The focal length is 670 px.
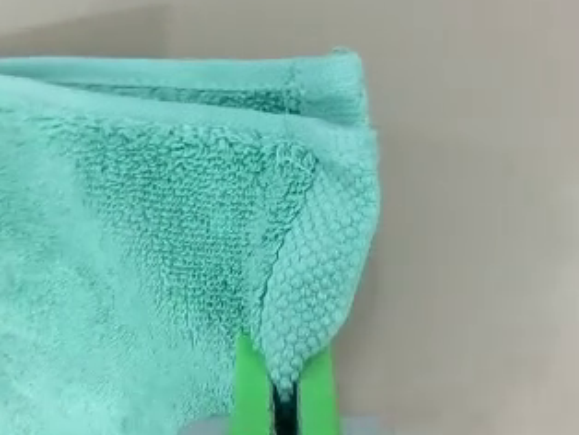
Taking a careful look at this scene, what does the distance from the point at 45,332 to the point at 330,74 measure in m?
0.105

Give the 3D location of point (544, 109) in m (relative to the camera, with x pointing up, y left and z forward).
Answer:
(0.035, -0.085, 0.209)

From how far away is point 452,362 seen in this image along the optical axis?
236mm

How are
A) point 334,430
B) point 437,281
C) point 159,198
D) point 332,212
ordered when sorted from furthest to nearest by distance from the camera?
point 437,281, point 159,198, point 332,212, point 334,430

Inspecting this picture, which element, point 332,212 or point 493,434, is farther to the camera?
point 493,434

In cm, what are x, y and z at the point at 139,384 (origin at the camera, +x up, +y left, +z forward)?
(-4.5, 4.0, 17.5)

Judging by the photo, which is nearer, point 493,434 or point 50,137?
point 50,137

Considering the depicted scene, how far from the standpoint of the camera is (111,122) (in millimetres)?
154

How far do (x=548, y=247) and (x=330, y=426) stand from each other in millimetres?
143

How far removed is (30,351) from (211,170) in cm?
8.0

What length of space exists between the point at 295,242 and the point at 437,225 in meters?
0.094

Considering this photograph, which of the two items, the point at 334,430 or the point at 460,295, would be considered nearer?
the point at 334,430

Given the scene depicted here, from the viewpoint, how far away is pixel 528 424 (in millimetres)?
250

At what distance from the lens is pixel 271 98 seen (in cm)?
15.8

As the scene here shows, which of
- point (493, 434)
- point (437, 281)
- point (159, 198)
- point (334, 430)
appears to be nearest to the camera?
point (334, 430)

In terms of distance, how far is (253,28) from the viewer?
0.192 meters

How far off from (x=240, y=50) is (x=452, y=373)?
137 millimetres

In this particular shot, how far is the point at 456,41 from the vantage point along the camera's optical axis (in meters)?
0.199

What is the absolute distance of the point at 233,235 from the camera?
6.07 inches

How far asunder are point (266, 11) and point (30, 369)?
0.126 meters

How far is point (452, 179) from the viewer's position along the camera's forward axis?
8.40 inches

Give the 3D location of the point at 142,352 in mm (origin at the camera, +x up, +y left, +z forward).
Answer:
(-36, 38, 172)

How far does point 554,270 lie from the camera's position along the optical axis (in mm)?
228
